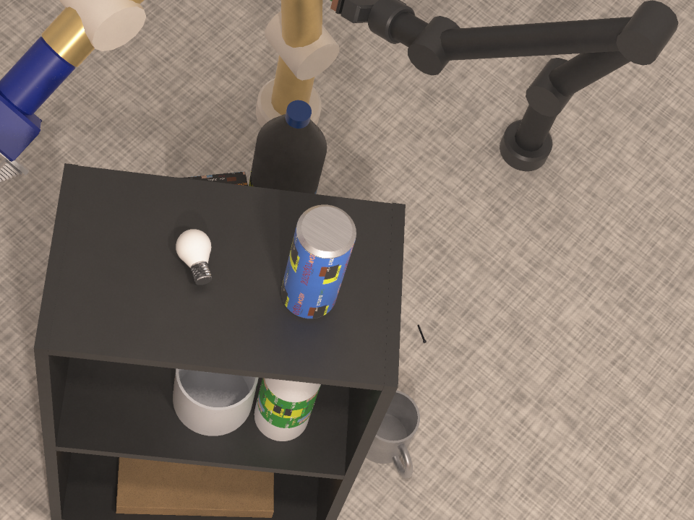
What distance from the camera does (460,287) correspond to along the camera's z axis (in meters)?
2.046

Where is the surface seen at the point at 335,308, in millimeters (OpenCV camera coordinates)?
(-11, 46, 1413)

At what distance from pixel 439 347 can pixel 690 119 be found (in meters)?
0.563

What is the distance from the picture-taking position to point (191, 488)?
1.819m

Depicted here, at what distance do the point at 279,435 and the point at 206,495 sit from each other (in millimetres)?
255

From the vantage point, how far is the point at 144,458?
5.237 feet

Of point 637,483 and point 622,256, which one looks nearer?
point 637,483

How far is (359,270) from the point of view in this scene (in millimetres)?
1436

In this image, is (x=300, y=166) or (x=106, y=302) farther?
(x=300, y=166)

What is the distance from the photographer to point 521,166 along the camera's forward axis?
7.000 feet

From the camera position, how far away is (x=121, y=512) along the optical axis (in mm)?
1815

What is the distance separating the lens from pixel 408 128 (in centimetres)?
215.4

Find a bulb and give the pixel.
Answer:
(195,254)

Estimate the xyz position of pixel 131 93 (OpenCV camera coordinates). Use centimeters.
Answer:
(-30.7, -23.7, 211.2)

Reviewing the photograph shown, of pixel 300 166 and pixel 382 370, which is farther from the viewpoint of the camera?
pixel 300 166

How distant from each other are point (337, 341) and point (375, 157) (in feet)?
2.493

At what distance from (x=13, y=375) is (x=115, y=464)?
18.0 centimetres

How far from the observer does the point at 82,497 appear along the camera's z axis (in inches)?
71.72
